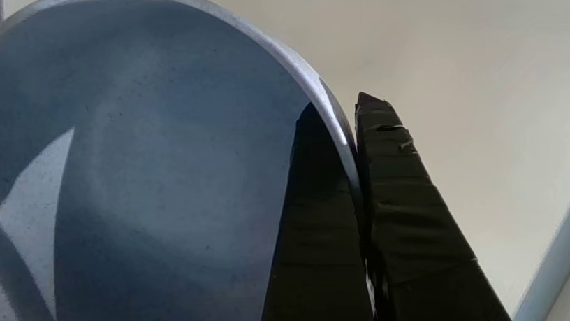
| the point at (559, 300) camera range | 27.1cm |
| camera depth of the point at (465, 54) | 23.4cm |
| dist the point at (496, 127) to the point at (487, 92) | 2.1cm |
| Euclidean distance the point at (485, 31) to the point at (516, 170) | 8.2cm |
